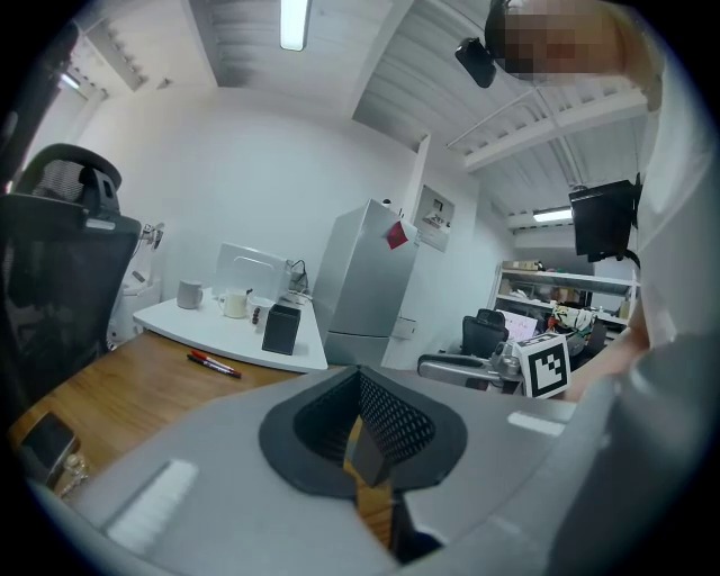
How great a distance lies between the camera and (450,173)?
1657 millimetres

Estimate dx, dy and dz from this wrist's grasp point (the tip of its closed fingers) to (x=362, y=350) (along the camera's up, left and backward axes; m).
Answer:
(-0.391, -0.010, -1.015)

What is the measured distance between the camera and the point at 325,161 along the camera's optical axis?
4.759ft

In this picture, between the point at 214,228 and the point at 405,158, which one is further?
the point at 405,158

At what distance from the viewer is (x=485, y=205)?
220.7cm

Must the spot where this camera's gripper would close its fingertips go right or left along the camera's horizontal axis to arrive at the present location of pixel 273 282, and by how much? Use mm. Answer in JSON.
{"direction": "left", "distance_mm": 380}

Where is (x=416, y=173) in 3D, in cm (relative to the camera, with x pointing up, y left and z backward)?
(124.5, -62.6, -163.1)

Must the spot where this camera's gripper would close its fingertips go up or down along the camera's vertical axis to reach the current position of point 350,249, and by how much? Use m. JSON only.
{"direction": "up", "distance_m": 0.275}

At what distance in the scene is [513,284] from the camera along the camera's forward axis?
2234 millimetres

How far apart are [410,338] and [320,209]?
5.135 feet

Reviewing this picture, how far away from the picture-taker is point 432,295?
68.80 inches

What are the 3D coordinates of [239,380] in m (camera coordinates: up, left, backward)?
(-0.213, 0.271, -0.304)

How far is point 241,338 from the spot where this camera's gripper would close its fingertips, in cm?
49.7

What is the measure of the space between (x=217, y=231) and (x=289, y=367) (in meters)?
1.550

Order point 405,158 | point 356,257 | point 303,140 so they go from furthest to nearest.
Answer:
point 405,158 → point 303,140 → point 356,257

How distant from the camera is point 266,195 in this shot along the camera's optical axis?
52.48 inches

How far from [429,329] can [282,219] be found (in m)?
1.879

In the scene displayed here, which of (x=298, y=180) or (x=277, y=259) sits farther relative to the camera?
(x=298, y=180)

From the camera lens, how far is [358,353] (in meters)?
1.112

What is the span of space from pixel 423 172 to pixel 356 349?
5.978 feet

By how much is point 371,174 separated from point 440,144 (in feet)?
3.256

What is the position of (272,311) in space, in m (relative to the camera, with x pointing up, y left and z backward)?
(-0.069, 0.240, -0.435)

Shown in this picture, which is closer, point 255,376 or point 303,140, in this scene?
point 255,376

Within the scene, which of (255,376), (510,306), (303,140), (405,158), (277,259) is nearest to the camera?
(255,376)

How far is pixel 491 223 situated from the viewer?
2288 mm

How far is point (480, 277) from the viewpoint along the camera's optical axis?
2.291 meters

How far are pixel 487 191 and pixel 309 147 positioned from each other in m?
2.649
